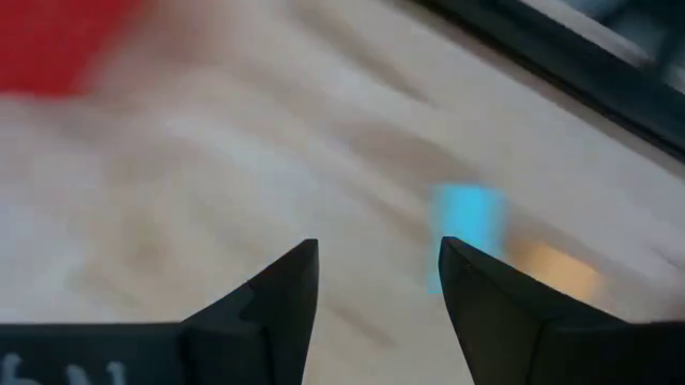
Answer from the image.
Which way should the end effector shift to line up with the blue block seen at (x=468, y=229), left or right? Use a full sentence.
Relative to the end effector, the blue block seen at (x=468, y=229) falls on the right.
Going 4.3 cm along the direction the fingers point: short of the blue block seen at (x=468, y=229) still? (yes/no)
yes
how much to nudge the hand left or right for the orange block seen at (x=557, y=268)
Use a full sentence.
Compared with the fingertips, the orange block seen at (x=557, y=268) sits off to the side by 11 cm to the right.
